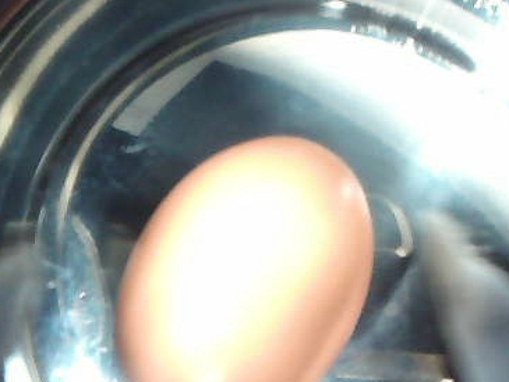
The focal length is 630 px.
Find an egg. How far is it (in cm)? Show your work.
Position in the image: (248, 280)
Edges: (148, 223), (340, 350)
Span in pixels = √((340 - 148)² + (350 - 223)²) = 230 px
Real span ≈ 4.0 cm
Depth = focal length · real span / span in pixels = 630 · 4.0 / 230 = 11.0 cm
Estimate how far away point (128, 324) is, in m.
0.106
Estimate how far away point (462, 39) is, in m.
0.163
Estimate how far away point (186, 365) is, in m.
0.099
